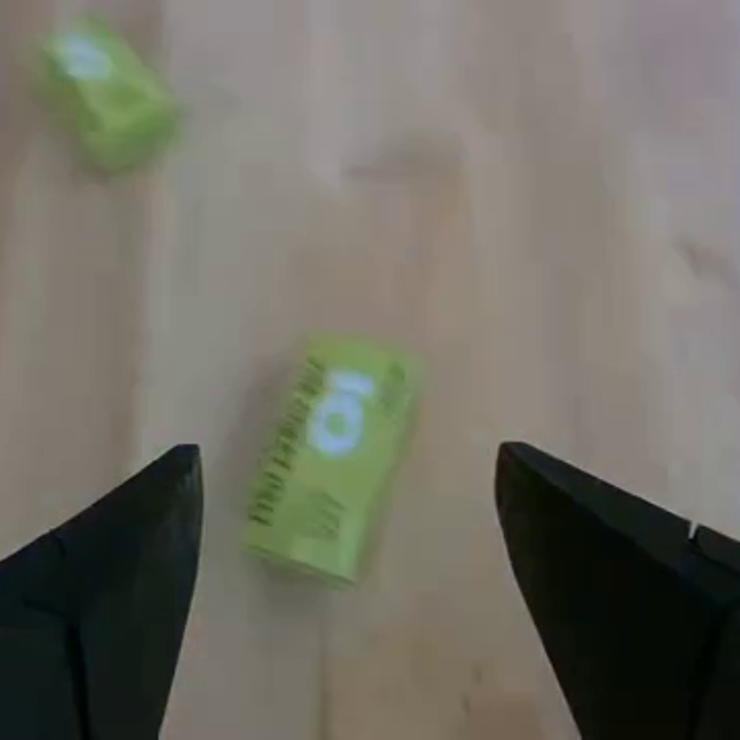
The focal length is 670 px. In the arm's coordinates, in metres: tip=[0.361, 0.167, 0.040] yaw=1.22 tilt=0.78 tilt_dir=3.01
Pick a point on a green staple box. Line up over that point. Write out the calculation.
Green staple box: at (344, 420)
Going straight down, the gripper lands at: (391, 532)
Offset right in the picture ≈ -0.009 m
Offset up in the picture ≈ 0.023 m
Picture right, in the arm's axes = (cos(yaw), sin(yaw)) = (cos(1.22), sin(1.22)) = (0.344, 0.939)
Picture up, in the arm's axes = (-sin(yaw), cos(yaw)) = (-0.939, 0.344)
Move = offset right × picture right + offset up × picture up = -0.009 × (0.344, 0.939) + 0.023 × (-0.939, 0.344) = (-0.025, -0.001) m
Goal = tip + move = (0.361, 0.167) + (-0.025, -0.001) = (0.336, 0.166) m
Distance to move = √((-0.025)² + (-0.001)²) = 0.025 m
Already lined up (within 0.02 m)? 0.025 ≥ 0.02, so no
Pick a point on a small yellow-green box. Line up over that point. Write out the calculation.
Small yellow-green box: at (112, 99)
Going straight down, the gripper lands at: (391, 532)
Offset right in the picture ≈ -0.074 m
Offset up in the picture ≈ 0.124 m
Picture right, in the arm's axes = (cos(yaw), sin(yaw)) = (cos(1.22), sin(1.22)) = (0.344, 0.939)
Picture up, in the arm's axes = (-sin(yaw), cos(yaw)) = (-0.939, 0.344)
Move = offset right × picture right + offset up × picture up = -0.074 × (0.344, 0.939) + 0.124 × (-0.939, 0.344) = (-0.142, -0.027) m
Goal = tip + move = (0.361, 0.167) + (-0.142, -0.027) = (0.219, 0.140) m
Distance to move = √((-0.142)² + (-0.027)²) = 0.145 m
Already lined up (within 0.02 m)? 0.145 ≥ 0.02, so no
